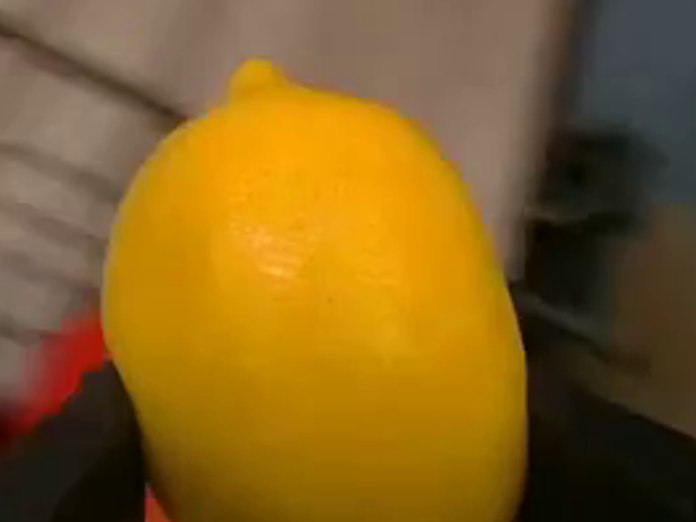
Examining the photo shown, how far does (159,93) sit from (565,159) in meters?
0.215

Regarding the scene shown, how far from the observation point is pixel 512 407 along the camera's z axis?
3.59 inches

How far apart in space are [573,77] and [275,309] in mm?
401

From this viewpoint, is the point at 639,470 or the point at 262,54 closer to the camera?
the point at 639,470

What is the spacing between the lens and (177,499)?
9.0 cm

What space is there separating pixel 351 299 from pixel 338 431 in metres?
0.013

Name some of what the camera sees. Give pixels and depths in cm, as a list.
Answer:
- lemon [315,349]: 8.2 cm

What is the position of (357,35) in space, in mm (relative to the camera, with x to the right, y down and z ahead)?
(3, -97, 372)

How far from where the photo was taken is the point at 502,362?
0.090 m

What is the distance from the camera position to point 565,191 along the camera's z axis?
42.6 centimetres

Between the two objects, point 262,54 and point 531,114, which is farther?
point 531,114

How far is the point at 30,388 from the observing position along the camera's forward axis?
261 millimetres

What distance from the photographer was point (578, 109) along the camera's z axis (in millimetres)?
451

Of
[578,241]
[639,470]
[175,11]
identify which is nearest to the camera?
[639,470]

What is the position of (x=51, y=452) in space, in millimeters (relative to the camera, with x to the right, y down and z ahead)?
(-28, 18, 77)

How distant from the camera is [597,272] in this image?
0.415 metres

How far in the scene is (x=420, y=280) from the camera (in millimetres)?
85

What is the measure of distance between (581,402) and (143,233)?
0.163ft
